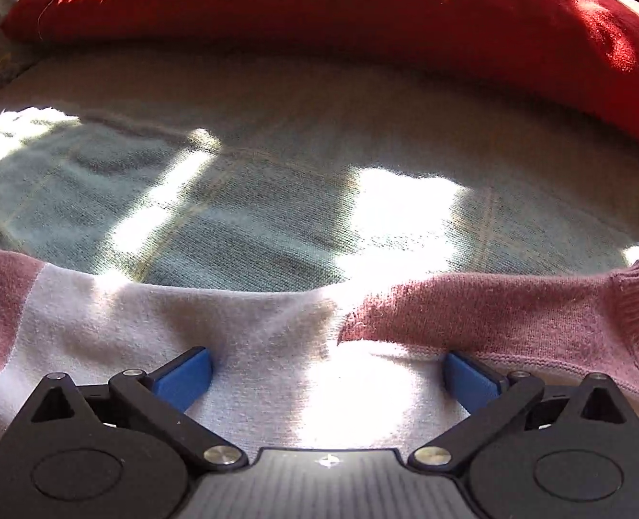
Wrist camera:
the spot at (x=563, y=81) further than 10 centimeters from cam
yes

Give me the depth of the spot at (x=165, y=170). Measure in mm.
222 millimeters

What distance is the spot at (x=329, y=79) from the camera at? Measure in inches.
11.1 inches

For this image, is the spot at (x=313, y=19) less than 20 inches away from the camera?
yes

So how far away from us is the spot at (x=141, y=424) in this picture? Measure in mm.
68 millimeters

